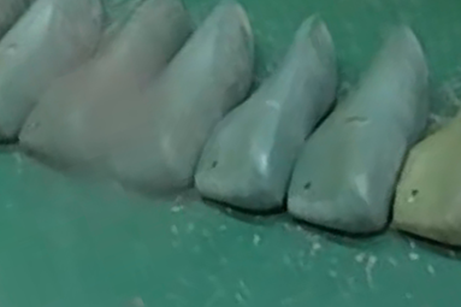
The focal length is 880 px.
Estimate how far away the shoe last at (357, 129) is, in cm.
80.4
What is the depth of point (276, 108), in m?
0.806
